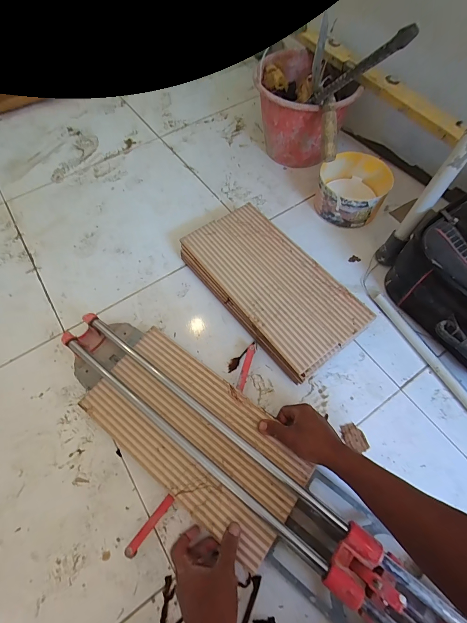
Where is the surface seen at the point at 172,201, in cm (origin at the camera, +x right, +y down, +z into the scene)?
(-17.0, -30.7, 84.7)

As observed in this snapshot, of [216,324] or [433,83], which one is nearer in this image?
[216,324]

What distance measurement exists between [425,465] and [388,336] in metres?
0.242

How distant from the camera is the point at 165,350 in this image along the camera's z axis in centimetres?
60.2

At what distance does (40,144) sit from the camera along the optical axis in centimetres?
99.6

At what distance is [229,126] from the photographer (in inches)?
39.89

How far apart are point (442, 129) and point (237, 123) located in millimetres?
628

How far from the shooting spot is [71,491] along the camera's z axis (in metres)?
0.517

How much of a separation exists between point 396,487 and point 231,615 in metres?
0.258

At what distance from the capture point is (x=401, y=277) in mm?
626

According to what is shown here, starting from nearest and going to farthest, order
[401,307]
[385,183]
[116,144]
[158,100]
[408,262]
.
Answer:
[408,262] < [401,307] < [385,183] < [116,144] < [158,100]

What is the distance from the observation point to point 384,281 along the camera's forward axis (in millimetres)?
699

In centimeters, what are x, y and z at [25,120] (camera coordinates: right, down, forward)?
(-73.5, -67.4, 106.9)

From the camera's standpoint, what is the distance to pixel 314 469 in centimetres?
50.0

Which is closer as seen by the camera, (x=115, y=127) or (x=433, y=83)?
(x=433, y=83)

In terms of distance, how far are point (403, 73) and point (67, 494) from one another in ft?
4.104

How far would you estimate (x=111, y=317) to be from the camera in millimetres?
673

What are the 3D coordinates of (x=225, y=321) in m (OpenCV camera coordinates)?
(-0.018, 0.023, 0.662)

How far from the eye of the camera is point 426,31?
2.462 feet

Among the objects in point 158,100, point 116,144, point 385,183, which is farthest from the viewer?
point 158,100

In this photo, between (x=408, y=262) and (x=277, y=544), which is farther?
(x=408, y=262)

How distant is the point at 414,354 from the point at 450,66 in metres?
0.690

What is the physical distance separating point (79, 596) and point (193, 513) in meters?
0.204
